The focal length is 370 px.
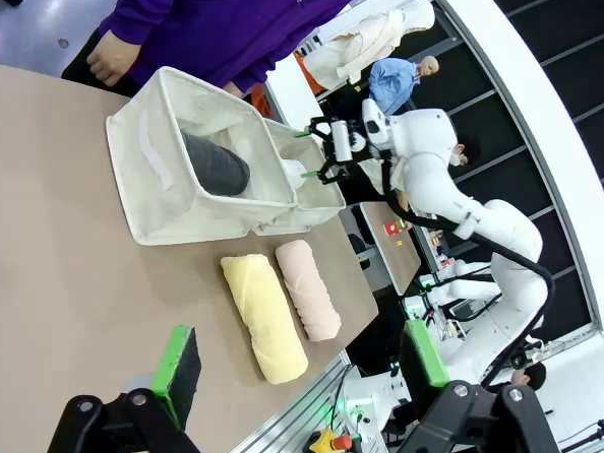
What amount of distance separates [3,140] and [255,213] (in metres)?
0.398

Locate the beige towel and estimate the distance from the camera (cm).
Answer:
(307, 300), 73.4 cm

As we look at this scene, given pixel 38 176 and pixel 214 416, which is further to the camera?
pixel 214 416

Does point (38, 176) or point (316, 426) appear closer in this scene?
point (38, 176)

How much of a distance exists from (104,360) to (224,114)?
0.471 m

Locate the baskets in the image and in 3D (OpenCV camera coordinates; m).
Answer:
(173, 183), at (-0.162, -0.055, 0.445)

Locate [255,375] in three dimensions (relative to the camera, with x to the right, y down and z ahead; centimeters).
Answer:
(-7.4, 24.2, 56.3)

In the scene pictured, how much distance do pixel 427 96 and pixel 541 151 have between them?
1.441m

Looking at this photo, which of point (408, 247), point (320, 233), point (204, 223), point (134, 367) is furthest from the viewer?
point (408, 247)

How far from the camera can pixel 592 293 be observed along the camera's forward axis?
300.6 centimetres

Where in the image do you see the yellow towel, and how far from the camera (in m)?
[266, 321], 0.567 m

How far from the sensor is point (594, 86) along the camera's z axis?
278.1 cm

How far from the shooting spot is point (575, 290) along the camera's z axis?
319.1cm

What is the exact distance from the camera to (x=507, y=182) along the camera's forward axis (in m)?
3.537

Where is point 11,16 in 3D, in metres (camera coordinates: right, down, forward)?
(-1.424, -1.046, 1.181)

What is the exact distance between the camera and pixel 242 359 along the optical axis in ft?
1.828

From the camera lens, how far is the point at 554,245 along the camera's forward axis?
10.832ft

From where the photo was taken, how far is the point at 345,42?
1.870 meters

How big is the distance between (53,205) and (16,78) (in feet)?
0.660

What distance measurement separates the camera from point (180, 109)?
22.19 inches
